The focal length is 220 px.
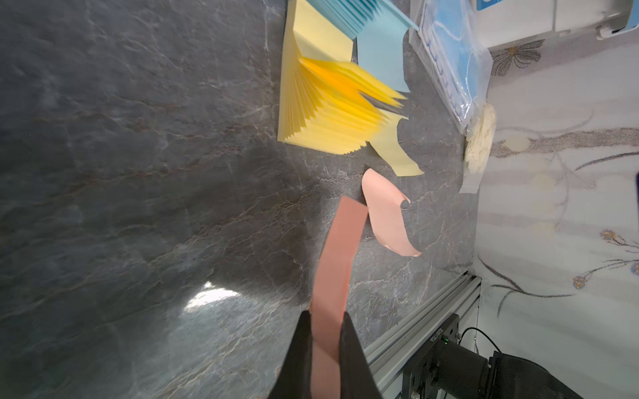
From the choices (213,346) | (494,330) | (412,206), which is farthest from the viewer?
(494,330)

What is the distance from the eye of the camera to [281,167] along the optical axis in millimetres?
135

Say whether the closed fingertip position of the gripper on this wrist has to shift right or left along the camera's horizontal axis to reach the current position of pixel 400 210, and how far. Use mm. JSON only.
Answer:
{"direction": "right", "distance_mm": 84}

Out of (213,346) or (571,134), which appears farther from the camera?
(571,134)

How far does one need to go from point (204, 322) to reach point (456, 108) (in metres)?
0.375

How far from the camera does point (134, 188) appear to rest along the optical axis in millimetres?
89

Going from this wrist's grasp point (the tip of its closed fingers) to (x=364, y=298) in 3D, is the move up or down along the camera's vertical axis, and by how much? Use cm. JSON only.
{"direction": "down", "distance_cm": 3.8}

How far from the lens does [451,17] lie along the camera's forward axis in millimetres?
279

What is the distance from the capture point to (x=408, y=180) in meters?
0.255

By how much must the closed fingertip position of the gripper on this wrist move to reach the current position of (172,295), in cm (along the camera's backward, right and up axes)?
(-0.5, -6.9, 0.9)

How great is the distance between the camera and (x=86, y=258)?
0.081m

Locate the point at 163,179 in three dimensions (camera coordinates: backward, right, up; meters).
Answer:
(-0.095, -0.069, 0.007)

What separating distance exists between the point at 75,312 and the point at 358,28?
20.0cm

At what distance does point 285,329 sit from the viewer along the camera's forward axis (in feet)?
0.479

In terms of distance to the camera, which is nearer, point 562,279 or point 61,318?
point 61,318

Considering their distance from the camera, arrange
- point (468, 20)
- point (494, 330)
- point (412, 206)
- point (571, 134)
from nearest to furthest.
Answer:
1. point (412, 206)
2. point (468, 20)
3. point (571, 134)
4. point (494, 330)

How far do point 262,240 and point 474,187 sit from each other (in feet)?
1.548

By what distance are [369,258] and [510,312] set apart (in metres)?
0.559

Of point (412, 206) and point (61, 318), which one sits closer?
point (61, 318)

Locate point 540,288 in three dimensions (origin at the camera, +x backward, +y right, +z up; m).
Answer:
(-0.499, 0.484, -0.190)

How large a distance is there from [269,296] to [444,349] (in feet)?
1.052

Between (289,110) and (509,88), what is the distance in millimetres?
658

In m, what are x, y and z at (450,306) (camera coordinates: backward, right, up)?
(-0.407, 0.229, -0.185)

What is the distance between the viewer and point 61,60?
7.4 centimetres

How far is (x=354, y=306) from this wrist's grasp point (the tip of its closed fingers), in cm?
11.4

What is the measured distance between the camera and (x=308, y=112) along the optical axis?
11.6 cm

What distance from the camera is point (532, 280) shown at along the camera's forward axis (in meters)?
0.508
